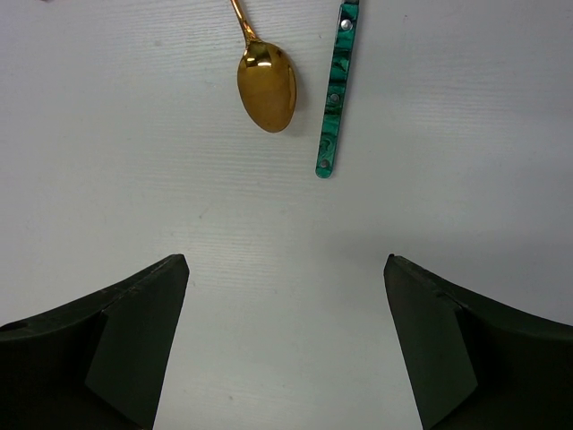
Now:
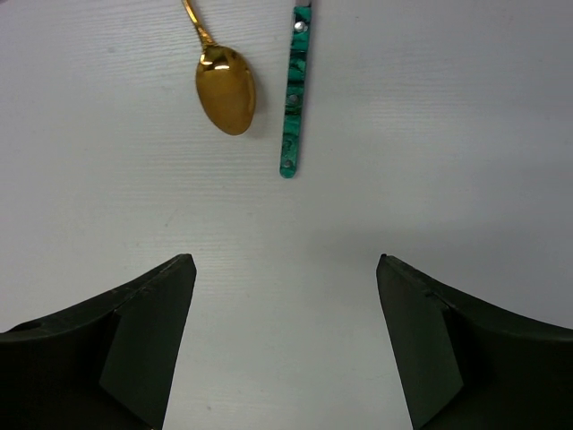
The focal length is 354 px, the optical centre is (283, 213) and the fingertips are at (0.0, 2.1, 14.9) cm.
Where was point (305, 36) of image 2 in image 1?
[351, 35]
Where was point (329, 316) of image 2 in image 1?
[351, 318]
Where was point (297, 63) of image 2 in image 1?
[341, 61]
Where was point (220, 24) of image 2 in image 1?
[265, 20]
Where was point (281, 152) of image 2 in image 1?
[318, 152]
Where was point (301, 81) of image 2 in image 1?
[343, 80]
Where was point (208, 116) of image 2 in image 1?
[247, 113]
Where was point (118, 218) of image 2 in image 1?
[154, 207]
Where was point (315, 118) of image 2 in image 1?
[356, 117]
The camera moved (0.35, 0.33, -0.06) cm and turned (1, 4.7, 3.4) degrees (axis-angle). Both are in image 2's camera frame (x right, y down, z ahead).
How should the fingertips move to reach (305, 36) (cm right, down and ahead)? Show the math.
In image 1: (351, 35)
Lens distortion: small
Corrected for the turn = (351, 35) rotated by (-1, -4.7, -3.4) degrees = (311, 42)
Parallax in x = 311 - 305 = 6 px, too small to triangulate
Depth by eye ≈ 23.1 cm
Right of the camera = (x - centre x) · depth / focal length = (305 - 283) · 23.1 / 354 = 1.4 cm
Down from the camera = (y - centre y) · depth / focal length = (36 - 213) · 23.1 / 354 = -11.6 cm
From the fingertips = (right, down, depth) - fingertips = (1.4, -11.6, 23.1) - (0.0, 2.1, 14.9) = (1.4, -13.7, 8.2) cm
Would closing now pinch that exact spot? no
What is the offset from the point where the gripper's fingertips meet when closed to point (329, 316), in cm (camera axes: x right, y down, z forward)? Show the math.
In image 1: (351, 318)
Lens distortion: small
Corrected for the turn = (351, 318) rotated by (-1, -4.7, -3.4) degrees = (328, 320)
Parallax in y = 320 - 316 = 4 px, too small to triangulate
Depth by eye ≈ 30.0 cm
Right of the camera = (x - centre x) · depth / focal length = (329 - 283) · 30.0 / 354 = 3.9 cm
Down from the camera = (y - centre y) · depth / focal length = (316 - 213) · 30.0 / 354 = 8.7 cm
From the fingertips = (right, down, depth) - fingertips = (3.9, 8.7, 30.0) - (0.0, 2.1, 14.9) = (3.9, 6.6, 15.1) cm
Would closing now pinch that exact spot? no
